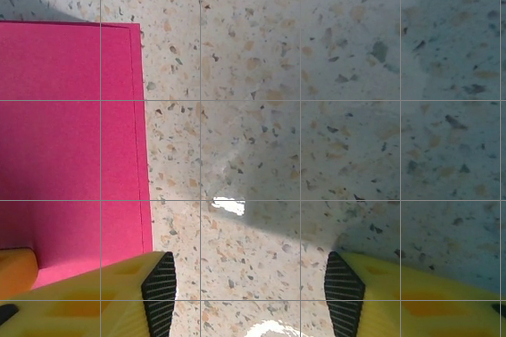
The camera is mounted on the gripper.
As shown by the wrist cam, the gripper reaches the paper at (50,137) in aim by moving up.
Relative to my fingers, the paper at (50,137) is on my left.
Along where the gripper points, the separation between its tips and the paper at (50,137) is 5cm.
